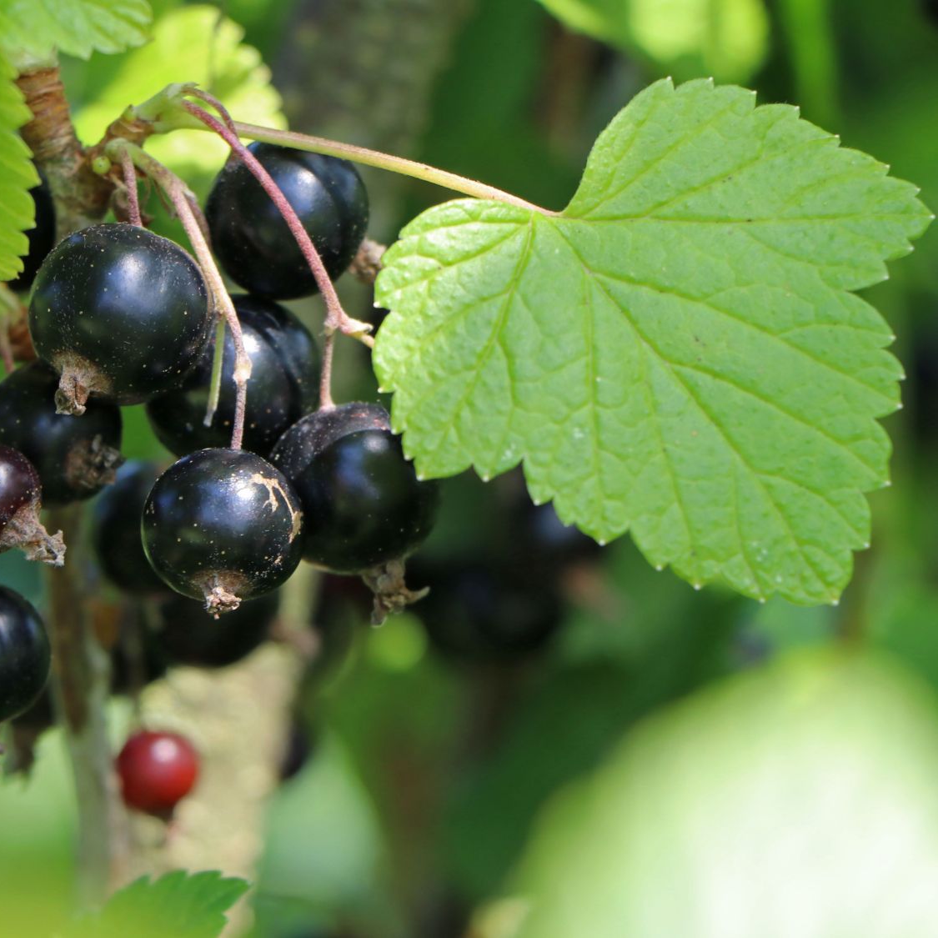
If I'm looking through this camera, how far away is the berry cluster stalk located at (207, 268)? Answer in a sentence.
=> It's 0.130 m away.
